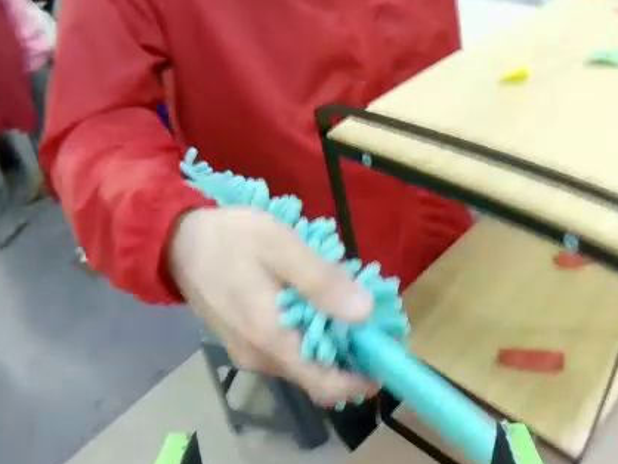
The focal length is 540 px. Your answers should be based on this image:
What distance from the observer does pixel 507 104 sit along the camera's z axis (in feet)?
1.00

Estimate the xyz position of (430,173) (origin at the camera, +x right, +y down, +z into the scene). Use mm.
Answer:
(63, -31, 273)

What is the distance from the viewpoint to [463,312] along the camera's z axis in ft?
1.38

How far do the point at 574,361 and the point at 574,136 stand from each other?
0.599ft

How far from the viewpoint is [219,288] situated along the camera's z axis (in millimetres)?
282

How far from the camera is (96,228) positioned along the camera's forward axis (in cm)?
36.3

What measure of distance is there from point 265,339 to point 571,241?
0.15m

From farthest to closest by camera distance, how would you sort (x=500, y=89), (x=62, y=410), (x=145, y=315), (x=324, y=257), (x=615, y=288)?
(x=145, y=315), (x=62, y=410), (x=615, y=288), (x=500, y=89), (x=324, y=257)

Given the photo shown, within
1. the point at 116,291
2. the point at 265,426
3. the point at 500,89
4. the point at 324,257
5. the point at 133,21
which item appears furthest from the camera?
the point at 116,291

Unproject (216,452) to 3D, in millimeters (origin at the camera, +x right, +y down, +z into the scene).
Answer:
(-291, 678, 1546)

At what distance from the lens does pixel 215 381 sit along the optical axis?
144.3 centimetres

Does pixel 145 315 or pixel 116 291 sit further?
pixel 116 291

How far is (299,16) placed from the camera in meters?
0.47

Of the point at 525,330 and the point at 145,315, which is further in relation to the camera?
the point at 145,315

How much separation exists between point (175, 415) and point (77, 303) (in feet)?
2.95

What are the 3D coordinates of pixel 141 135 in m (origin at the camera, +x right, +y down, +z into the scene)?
(-0.135, -0.079, 0.415)

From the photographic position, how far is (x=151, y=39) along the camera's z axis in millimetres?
450

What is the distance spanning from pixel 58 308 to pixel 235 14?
221.2 cm

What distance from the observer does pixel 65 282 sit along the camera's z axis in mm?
2433

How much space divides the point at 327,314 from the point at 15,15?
7.166 ft

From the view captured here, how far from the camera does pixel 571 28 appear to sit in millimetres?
388

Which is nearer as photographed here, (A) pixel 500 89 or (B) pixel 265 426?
(A) pixel 500 89

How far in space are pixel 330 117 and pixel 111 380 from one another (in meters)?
1.83
